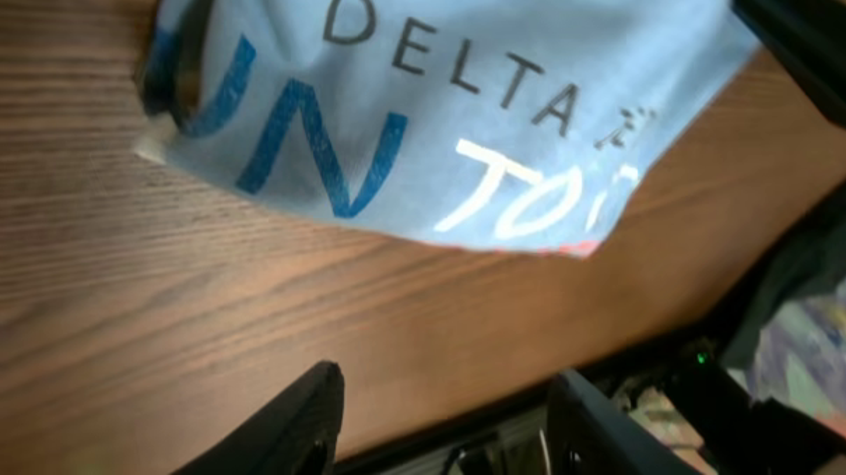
Input: Where's the cloth located at (439, 109) relative to you, gripper frame, all three ways?
(1) left 0.2cm, up 4.8cm and forward 4.7cm (2) left 0.2cm, down 4.8cm and forward 4.7cm
Output: 1
